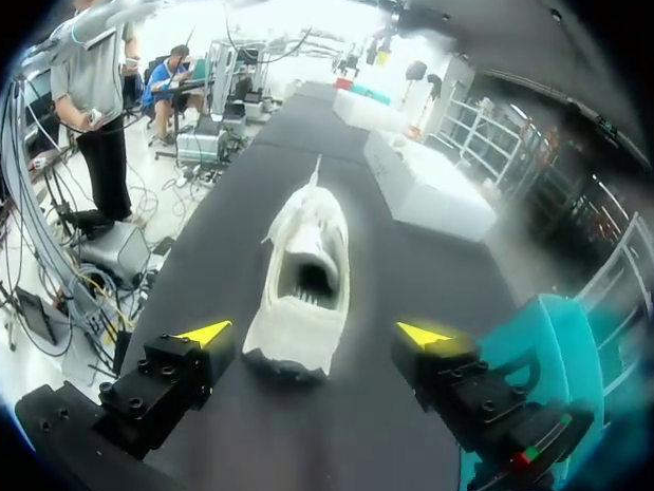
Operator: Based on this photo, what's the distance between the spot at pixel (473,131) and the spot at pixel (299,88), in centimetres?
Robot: Approx. 311.5 cm.
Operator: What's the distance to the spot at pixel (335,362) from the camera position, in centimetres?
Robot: Approx. 22.1 cm.
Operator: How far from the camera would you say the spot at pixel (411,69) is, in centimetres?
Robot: Approx. 304.1 cm.
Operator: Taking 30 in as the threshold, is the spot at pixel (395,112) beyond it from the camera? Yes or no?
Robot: Yes.
